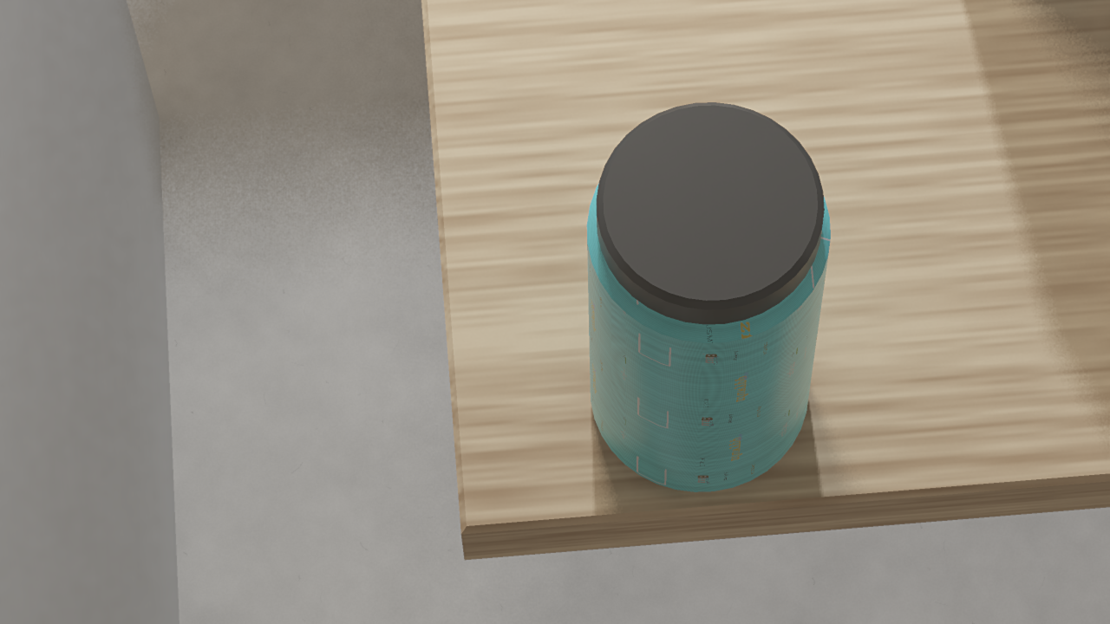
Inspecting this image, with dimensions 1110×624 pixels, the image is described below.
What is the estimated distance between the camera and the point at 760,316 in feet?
3.253

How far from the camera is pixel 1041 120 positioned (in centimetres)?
116.5

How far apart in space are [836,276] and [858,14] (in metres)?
0.098

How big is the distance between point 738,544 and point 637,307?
94.1 cm

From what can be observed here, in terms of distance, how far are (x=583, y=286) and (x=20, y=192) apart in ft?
1.147

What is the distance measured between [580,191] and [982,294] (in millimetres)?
138

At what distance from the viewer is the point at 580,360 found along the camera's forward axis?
1134 millimetres

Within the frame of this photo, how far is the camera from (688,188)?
3.246 feet

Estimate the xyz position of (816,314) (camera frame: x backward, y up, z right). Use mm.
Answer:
(-1027, -1, 78)

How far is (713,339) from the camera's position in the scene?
3.254 ft

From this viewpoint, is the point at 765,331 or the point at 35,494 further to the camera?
the point at 35,494

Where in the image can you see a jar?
(705, 295)

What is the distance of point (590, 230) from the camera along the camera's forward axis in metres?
1.005

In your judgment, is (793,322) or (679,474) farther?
(679,474)

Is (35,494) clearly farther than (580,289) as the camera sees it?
Yes

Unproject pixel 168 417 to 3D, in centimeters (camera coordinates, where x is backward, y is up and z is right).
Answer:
(-194.4, -5.9, -21.7)

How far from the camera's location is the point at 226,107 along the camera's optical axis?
2.033 meters

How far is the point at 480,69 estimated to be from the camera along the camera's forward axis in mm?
1176
